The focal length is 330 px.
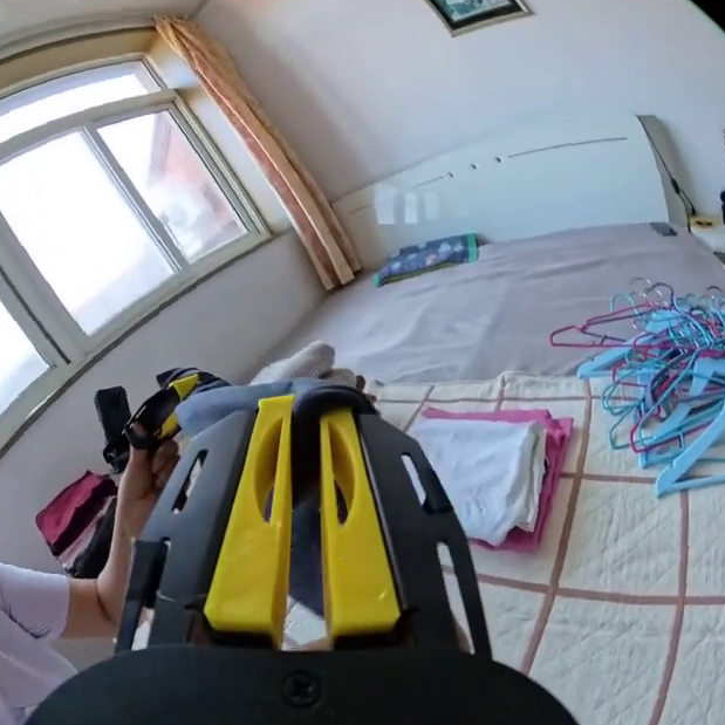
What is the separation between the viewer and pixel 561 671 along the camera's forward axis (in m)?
0.204

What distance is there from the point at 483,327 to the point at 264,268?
1.223 m

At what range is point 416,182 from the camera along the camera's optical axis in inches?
67.31

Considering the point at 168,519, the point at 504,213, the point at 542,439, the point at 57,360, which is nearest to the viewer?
the point at 168,519

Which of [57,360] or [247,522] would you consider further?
[57,360]

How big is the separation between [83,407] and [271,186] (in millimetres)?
1451

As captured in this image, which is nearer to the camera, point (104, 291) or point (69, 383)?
point (69, 383)

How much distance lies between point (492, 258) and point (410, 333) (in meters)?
0.656

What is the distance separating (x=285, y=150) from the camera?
170.3 cm

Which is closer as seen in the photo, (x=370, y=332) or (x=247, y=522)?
(x=247, y=522)

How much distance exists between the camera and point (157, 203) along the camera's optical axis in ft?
4.860

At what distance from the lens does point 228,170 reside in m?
1.797

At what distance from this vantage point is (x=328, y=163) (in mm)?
1848

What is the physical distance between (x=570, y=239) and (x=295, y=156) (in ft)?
4.809

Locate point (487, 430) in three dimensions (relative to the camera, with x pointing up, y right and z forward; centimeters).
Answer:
(-9.5, 19.3, 48.1)

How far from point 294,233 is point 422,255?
2.459 feet

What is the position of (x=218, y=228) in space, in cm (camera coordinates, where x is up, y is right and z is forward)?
(82.5, -80.4, 178.3)

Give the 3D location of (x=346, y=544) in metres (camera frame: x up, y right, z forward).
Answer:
(-0.040, -0.003, 0.066)

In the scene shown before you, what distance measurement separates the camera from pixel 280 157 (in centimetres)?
164.7

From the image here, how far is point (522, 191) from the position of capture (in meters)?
1.449

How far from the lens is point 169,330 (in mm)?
1280

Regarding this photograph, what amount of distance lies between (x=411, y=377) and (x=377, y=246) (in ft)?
4.657

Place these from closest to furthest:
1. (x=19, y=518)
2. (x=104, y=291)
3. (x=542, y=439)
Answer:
(x=542, y=439)
(x=19, y=518)
(x=104, y=291)
